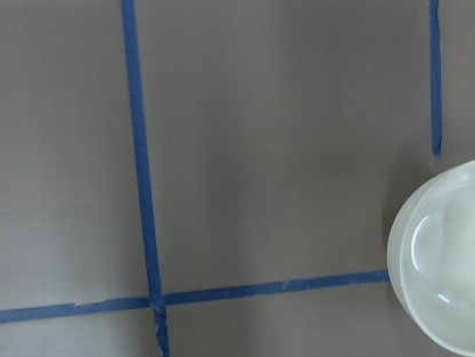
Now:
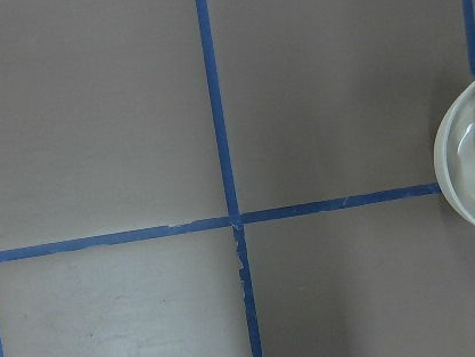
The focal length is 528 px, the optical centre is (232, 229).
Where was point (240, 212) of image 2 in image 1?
[163, 292]
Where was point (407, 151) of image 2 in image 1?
[357, 233]
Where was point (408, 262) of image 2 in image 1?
[347, 356]
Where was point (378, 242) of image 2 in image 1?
[317, 332]
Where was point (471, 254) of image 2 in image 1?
[414, 350]
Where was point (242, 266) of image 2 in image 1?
[161, 353]
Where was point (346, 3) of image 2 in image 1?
[304, 60]
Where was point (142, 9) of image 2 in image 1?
[58, 41]
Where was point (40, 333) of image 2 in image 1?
out of view
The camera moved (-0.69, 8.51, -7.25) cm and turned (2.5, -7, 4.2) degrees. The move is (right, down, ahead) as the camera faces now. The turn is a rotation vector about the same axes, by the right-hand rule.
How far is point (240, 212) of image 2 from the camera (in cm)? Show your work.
Match in image 1: (163, 292)
Lens distortion: small
With the camera's turn undone = (163, 292) rotated by (-2.5, 7, -4.2) degrees = (233, 317)
Shift in y = 317 − 212 = 105 px
Pixels from centre = 317 − 229 = 88 px
Depth = (focal length × move down − pixels from centre × move ahead) / shift = (528 × 8.51 − 88 × (-7.25)) / 105 = (4493.28 − (-638)) / 105 = 5131.28 / 105 = 48.9 cm
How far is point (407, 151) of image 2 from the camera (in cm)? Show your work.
Match in image 1: (357, 233)
Lens distortion: small
With the camera's turn undone = (357, 233) rotated by (-2.5, 7, -4.2) degrees = (428, 245)
Shift in y = 245 − 151 = 94 px
Pixels from centre = 245 − 229 = 16 px
Depth = (focal length × move down − pixels from centre × move ahead) / shift = (528 × 8.51 − 16 × (-7.25)) / 94 = (4493.28 − (-116)) / 94 = 4609.28 / 94 = 49.0 cm
